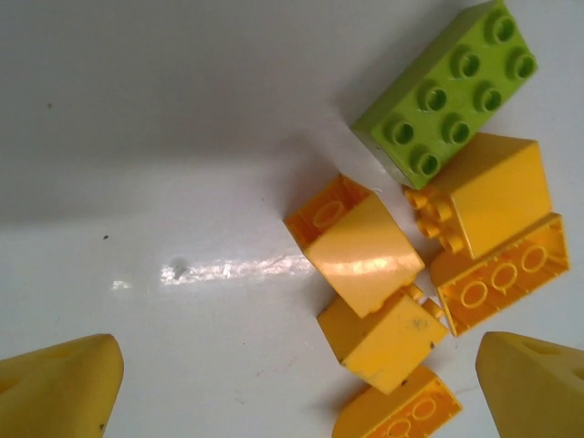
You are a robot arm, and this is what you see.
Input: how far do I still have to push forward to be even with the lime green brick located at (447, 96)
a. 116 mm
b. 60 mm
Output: b. 60 mm
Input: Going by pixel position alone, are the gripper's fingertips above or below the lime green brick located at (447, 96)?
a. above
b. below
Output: b. below
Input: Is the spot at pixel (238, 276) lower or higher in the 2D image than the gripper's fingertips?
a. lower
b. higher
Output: b. higher
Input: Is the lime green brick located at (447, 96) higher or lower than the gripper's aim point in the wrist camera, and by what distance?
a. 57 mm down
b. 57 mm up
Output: b. 57 mm up
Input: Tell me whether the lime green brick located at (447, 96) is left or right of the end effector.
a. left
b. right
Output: b. right
